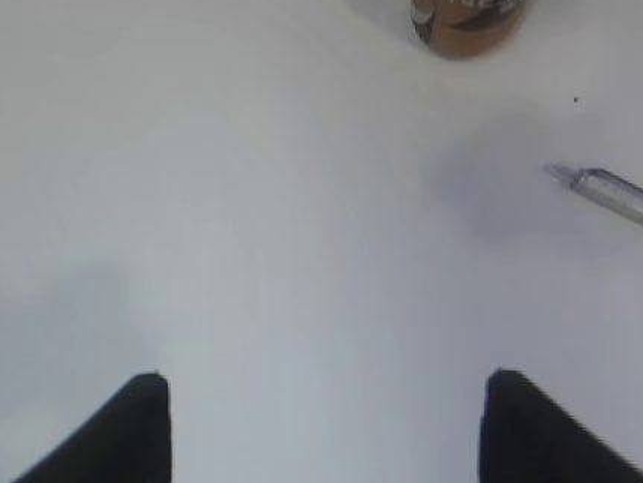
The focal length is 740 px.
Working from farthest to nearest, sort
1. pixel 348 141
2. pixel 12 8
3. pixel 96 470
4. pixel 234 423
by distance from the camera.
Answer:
pixel 12 8
pixel 348 141
pixel 234 423
pixel 96 470

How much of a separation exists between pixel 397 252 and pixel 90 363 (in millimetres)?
161

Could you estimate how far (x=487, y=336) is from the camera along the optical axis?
1.167 ft

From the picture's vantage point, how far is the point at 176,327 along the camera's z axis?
1.200 feet

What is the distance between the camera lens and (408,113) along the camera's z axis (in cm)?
38.4

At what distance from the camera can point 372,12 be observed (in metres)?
0.398

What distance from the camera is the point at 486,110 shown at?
1.252 ft

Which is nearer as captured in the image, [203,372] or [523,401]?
[523,401]

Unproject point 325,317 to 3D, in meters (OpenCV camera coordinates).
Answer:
(0.002, 0.037, 0.362)

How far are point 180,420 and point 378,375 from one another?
9.7 cm

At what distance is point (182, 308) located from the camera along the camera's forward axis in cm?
36.8

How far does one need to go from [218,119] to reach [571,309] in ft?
0.665

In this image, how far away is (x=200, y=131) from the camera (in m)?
0.389

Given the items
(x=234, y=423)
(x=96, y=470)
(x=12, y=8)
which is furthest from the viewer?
(x=12, y=8)

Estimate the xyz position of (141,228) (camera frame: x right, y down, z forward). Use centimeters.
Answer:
(-9.3, -0.7, 37.9)

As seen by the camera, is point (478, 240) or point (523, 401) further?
point (478, 240)

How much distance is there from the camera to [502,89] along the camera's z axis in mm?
384

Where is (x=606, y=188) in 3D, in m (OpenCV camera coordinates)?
(0.138, -0.026, 0.361)

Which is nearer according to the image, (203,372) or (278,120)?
(203,372)

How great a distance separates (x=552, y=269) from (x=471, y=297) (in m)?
0.042

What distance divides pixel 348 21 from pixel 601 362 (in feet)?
0.708

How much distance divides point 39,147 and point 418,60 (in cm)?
20.7

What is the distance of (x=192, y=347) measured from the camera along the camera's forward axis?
0.363m
